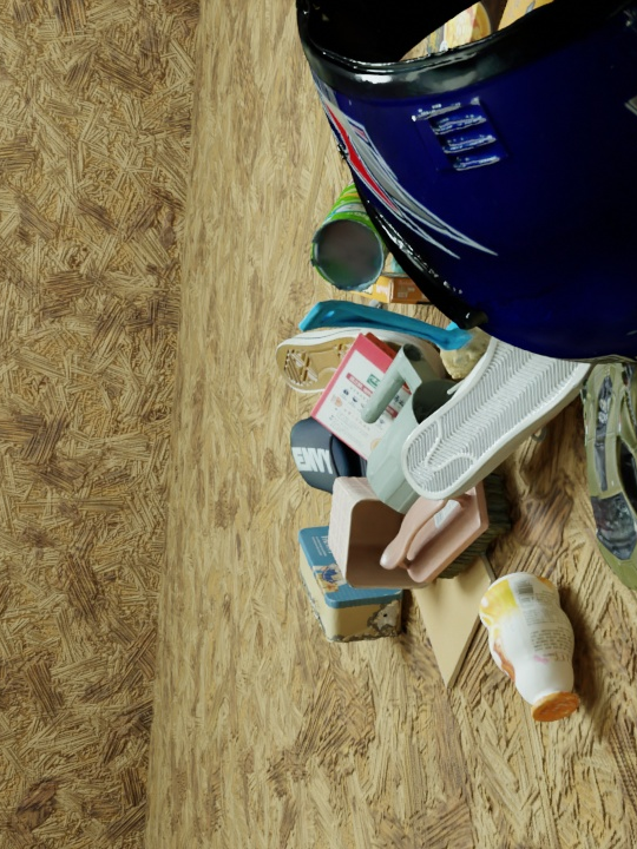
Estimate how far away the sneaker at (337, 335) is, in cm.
114.2
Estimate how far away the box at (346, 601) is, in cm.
120.1
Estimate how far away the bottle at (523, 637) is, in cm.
80.1
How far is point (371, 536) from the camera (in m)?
1.038
